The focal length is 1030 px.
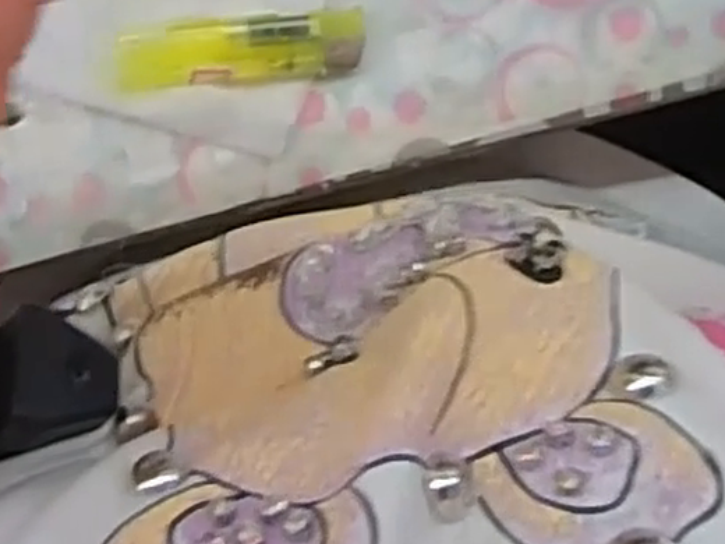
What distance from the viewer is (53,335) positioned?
0.814 feet

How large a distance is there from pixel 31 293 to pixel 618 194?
0.762ft

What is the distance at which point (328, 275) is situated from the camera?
0.980ft

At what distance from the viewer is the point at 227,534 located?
0.686ft

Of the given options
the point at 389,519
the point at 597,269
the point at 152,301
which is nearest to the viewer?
the point at 389,519

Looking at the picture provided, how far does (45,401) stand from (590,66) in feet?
0.684

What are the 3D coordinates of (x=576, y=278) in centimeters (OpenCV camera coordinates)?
(5.2, 0.2, 26.1)

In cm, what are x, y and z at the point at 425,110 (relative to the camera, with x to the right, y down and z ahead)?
(2.1, -5.3, 34.3)

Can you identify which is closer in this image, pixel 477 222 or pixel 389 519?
pixel 389 519

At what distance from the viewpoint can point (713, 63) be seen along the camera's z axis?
1.154 ft

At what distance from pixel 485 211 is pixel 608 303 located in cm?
4.6

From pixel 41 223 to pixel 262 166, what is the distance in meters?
0.075

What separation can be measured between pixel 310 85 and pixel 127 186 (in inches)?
2.68

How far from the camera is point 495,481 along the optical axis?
233 millimetres

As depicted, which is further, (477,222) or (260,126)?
(260,126)

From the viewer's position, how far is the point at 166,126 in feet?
1.083

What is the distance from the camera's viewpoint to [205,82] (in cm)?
32.5

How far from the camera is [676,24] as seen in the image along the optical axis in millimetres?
348

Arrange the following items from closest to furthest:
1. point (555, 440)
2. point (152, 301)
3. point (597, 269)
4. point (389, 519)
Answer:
point (389, 519)
point (555, 440)
point (597, 269)
point (152, 301)

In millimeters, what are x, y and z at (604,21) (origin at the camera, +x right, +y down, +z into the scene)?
(78, -82, 346)

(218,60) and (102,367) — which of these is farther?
(218,60)

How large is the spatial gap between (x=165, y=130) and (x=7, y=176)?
52 millimetres

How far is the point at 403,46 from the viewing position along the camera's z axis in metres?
0.338
